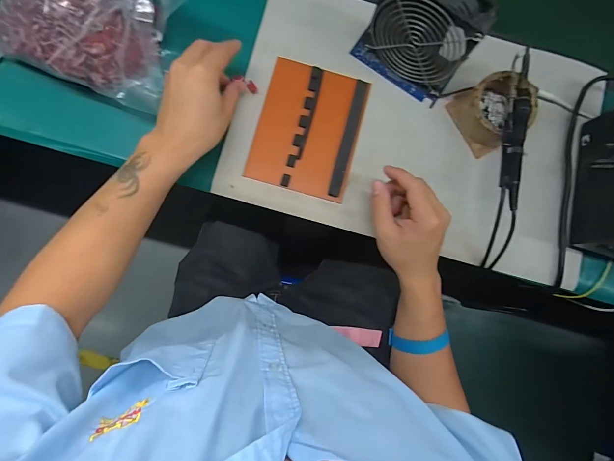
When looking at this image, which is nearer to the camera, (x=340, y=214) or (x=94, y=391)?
(x=94, y=391)

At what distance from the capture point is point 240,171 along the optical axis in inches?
16.44

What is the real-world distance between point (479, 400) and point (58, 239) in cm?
108.0

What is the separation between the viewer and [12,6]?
35.2cm

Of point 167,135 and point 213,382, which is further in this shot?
point 167,135

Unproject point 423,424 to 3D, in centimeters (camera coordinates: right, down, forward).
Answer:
(11.1, 18.4, 30.9)

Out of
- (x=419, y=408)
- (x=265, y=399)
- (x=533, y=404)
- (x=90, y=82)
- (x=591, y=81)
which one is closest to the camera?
(x=265, y=399)

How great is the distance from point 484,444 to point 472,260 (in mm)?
208

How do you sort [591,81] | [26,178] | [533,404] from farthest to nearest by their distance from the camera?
1. [26,178]
2. [533,404]
3. [591,81]

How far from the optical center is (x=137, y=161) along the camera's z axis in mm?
334

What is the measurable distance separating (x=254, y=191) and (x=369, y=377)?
259 mm

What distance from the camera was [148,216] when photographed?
1.152ft

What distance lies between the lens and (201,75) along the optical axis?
335 mm

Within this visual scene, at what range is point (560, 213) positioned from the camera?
17.04 inches

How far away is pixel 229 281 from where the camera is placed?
0.550 m

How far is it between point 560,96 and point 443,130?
0.573 feet

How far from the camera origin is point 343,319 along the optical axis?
579 mm

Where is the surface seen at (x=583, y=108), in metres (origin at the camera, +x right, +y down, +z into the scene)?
(0.375, -0.164, 0.441)

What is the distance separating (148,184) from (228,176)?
0.104 m

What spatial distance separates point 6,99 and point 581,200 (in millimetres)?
747

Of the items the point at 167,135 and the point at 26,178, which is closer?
the point at 167,135

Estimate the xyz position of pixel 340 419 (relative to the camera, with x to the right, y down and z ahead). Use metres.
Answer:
(0.027, 0.157, 0.270)

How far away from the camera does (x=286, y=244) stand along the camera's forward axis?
1.108 m
